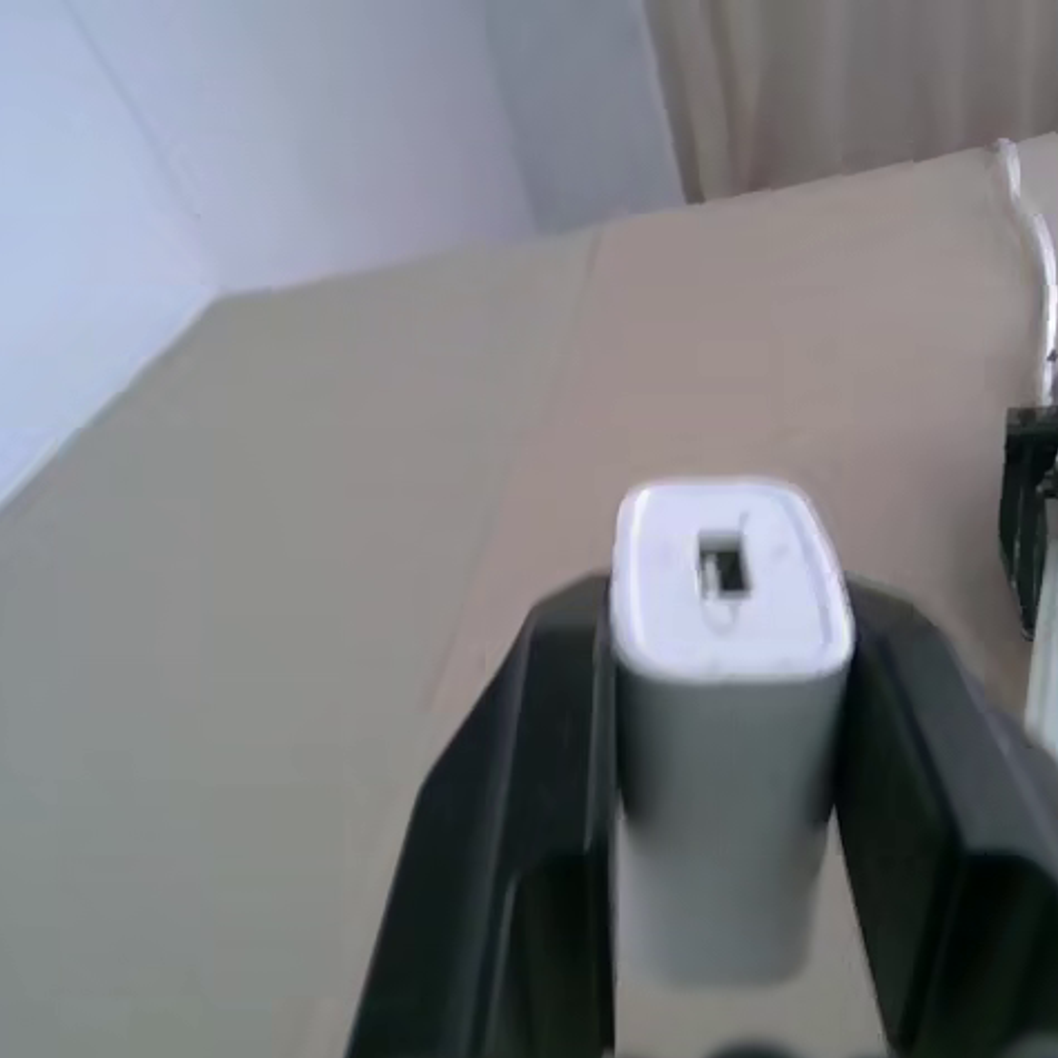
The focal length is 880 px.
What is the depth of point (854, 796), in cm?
7.8
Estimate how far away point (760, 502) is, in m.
0.095
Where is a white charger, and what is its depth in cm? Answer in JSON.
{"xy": [727, 711], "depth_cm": 7.6}
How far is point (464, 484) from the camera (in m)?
0.485
